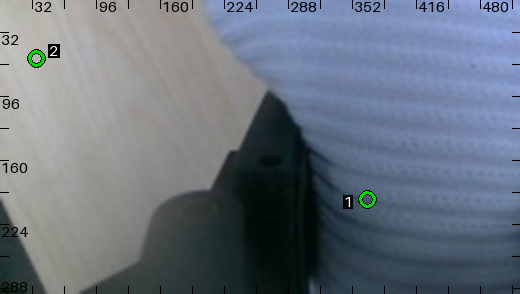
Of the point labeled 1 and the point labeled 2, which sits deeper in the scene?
My answer is the point labeled 2.
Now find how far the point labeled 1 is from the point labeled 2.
Somewhere around 209 mm.
